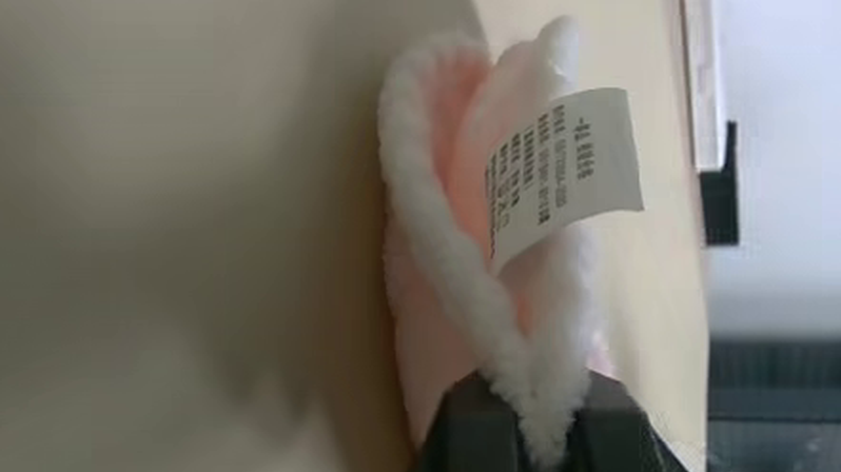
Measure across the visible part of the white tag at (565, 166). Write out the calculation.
Physical span ≈ 2.1 cm
Edge pixels: (487, 198), (634, 140)
Apparent span = √((634 − 487)² + (198 − 140)²) = 158 px
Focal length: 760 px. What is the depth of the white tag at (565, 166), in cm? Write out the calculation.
Distance from the camera = focal length × physical span ÷ apparent span = 760 × 2.1 ÷ 158 = 10.1 cm
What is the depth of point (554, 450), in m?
0.077
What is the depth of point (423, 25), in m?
0.131
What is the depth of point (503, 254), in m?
0.095
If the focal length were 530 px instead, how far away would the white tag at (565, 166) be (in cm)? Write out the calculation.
Distance from the camera = focal length × physical span ÷ apparent span = 530 × 2.1 ÷ 158 = 7.0 cm
